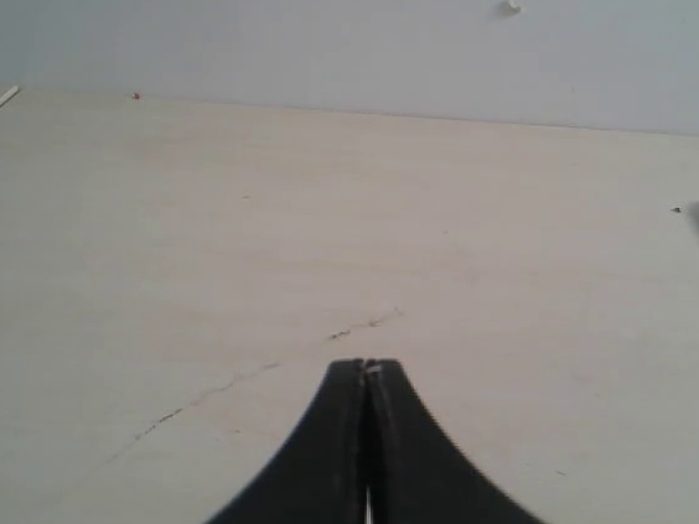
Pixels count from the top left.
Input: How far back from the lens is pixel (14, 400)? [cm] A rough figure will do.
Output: 33 centimetres
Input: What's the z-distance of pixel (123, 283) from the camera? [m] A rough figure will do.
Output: 0.41 metres
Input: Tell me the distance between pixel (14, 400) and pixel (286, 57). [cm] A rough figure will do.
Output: 41 centimetres
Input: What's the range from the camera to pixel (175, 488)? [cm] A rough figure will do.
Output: 30 centimetres
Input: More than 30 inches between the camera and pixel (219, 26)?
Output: No
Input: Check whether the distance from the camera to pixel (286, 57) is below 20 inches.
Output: No
